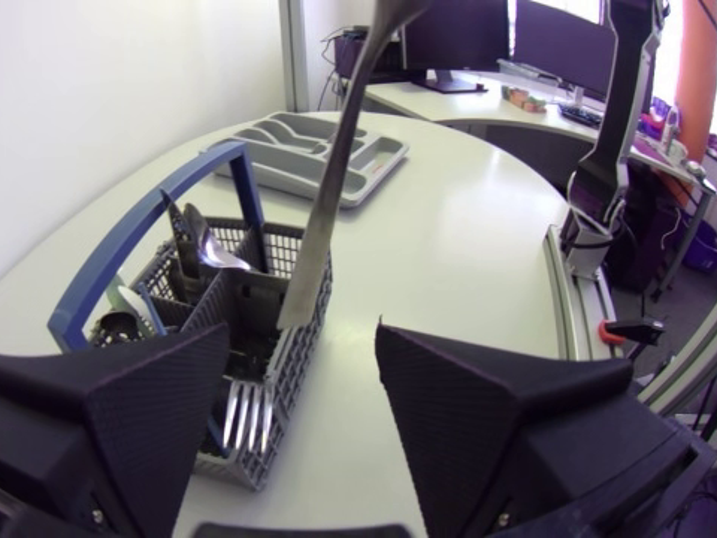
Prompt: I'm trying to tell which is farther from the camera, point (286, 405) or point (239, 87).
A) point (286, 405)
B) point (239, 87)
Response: B) point (239, 87)

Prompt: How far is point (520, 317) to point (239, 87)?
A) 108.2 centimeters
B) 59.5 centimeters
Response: A) 108.2 centimeters

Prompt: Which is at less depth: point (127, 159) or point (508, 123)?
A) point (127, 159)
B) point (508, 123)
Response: A) point (127, 159)

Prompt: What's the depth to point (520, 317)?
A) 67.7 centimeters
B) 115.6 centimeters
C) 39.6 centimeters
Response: C) 39.6 centimeters

